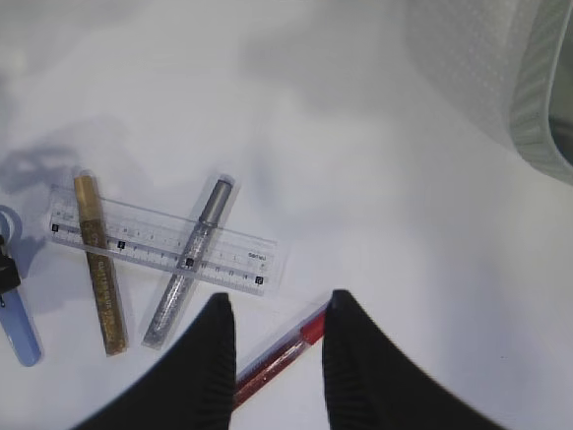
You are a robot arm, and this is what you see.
A string stretched from the spot at pixel (409, 173) to the spot at pixel (286, 120) would measure 0.09 m.
The range from the camera to the spot at pixel (306, 231) is 0.34 m.
Relative to the camera, the spot at pixel (286, 120) sits at a depth of 0.34 m.
The camera's distance to the spot at pixel (354, 254) comes out to 0.34 m.
From the lens, the spot at pixel (452, 234) is about 0.33 m away.
The distance between the lens and the spot at pixel (371, 34) is 0.33 m.
